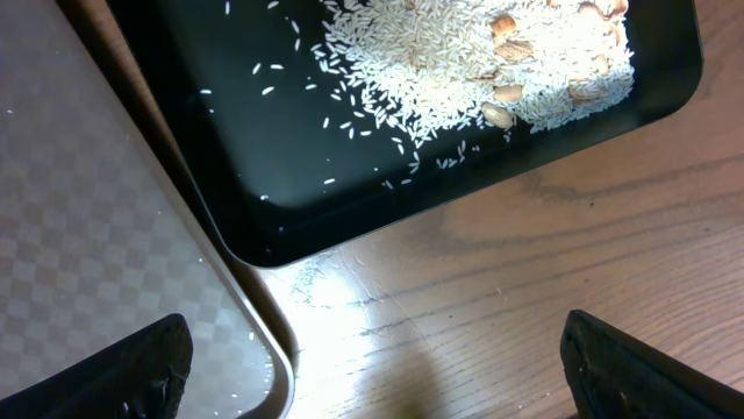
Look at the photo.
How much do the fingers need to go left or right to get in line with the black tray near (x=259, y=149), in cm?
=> Left: 6.6 cm.
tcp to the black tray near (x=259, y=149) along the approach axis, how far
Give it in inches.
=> 5.8 in.
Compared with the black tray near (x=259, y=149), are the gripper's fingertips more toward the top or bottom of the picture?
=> Bottom.
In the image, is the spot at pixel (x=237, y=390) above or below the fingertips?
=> Below.
